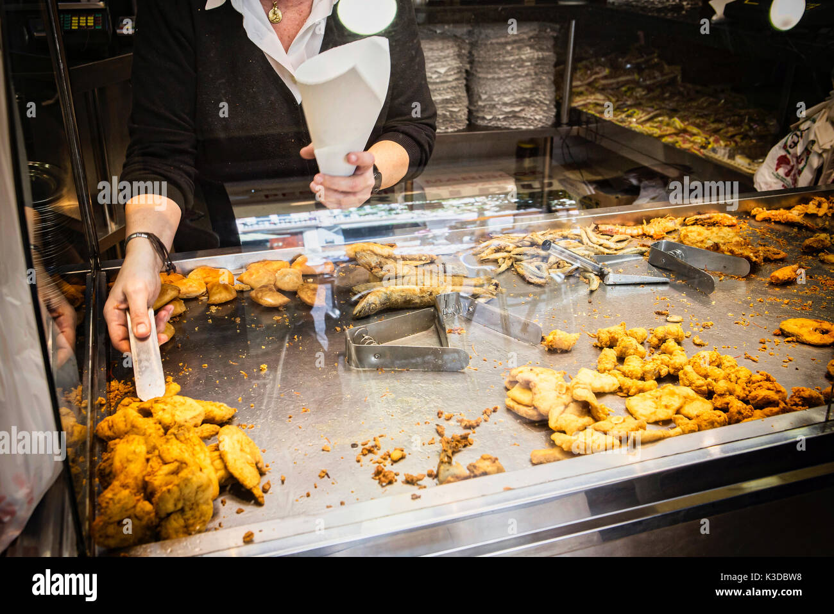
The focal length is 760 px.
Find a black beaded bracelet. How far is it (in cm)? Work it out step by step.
Pixel: (156, 248)
Edges: (133, 232), (176, 267)
Span in pixels = √((176 - 133)² + (267 - 232)²) = 55 px
Real span ≈ 7.0 cm
Distance from the camera = focal length × real span / span in pixels = 760 × 7.0 / 55 = 96.7 cm
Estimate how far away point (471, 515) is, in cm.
68.3
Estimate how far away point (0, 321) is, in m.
0.579
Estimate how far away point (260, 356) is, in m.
0.923
